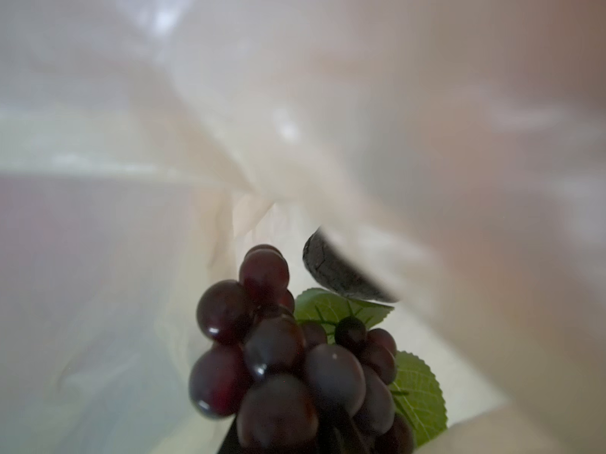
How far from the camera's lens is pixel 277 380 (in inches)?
2.62

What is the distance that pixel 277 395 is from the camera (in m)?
0.06

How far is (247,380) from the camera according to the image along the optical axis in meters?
0.08

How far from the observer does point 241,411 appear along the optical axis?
6.3 cm

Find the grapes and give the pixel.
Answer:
(288, 354)

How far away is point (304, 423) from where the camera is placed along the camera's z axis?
0.06m

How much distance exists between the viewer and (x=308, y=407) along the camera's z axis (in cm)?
6.1

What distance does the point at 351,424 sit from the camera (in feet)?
0.22
